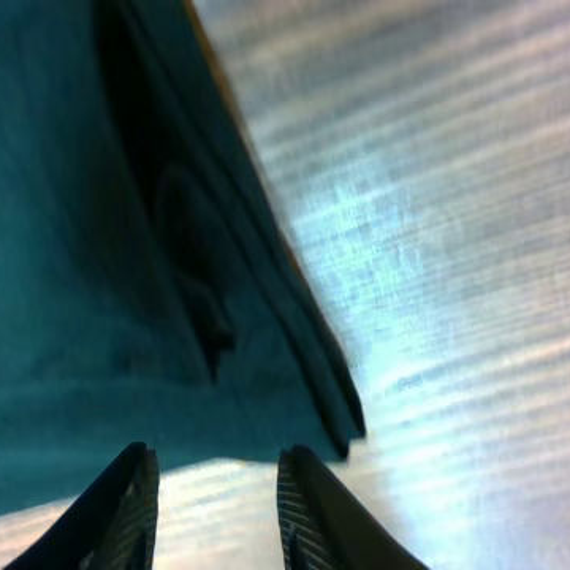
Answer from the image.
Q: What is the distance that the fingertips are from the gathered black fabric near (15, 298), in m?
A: 0.072
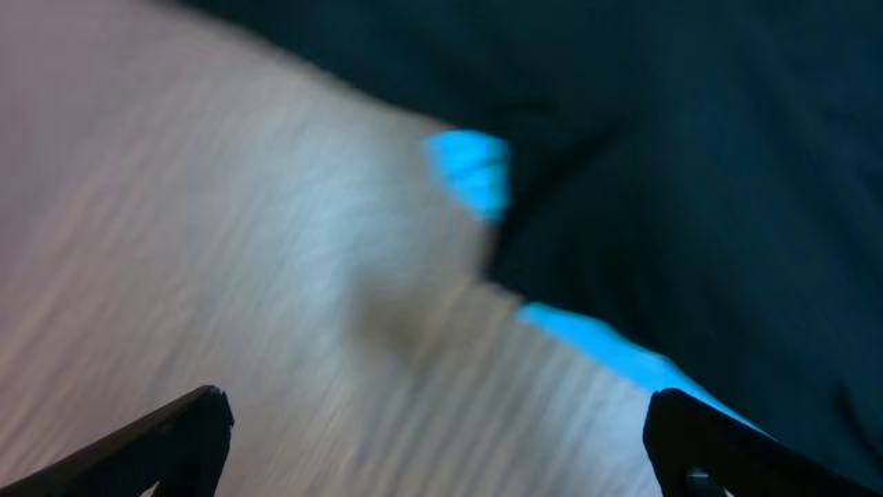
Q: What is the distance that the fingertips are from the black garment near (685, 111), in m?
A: 0.163
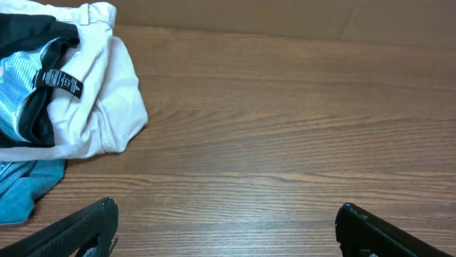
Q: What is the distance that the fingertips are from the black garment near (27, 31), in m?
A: 0.375
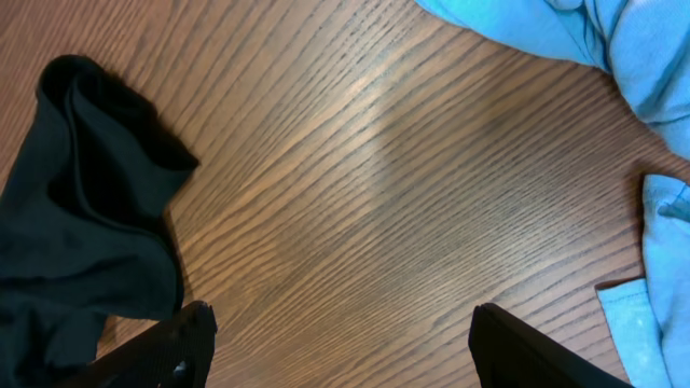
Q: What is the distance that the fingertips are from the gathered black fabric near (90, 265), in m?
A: 0.293
